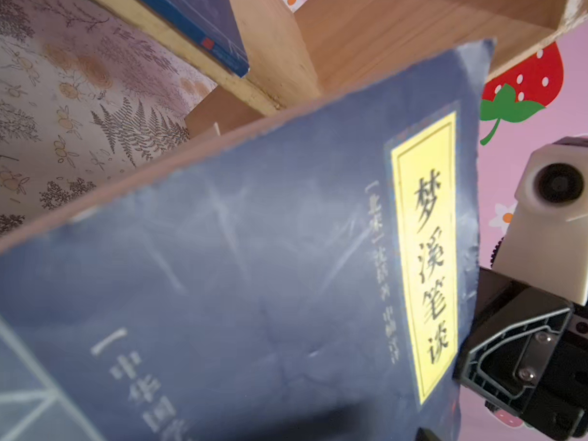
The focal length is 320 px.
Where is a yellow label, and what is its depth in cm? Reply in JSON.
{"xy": [426, 256], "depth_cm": 10.3}
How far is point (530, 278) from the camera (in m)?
0.19
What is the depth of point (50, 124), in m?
0.32
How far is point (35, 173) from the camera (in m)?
0.29
